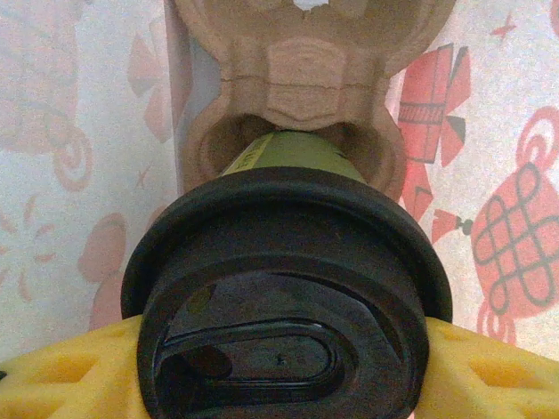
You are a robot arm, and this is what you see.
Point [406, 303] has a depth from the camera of 0.068 m.
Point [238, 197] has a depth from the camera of 0.074 m.
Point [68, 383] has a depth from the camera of 0.062 m.
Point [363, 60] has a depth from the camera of 0.155 m.
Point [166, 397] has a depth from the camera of 0.079 m.
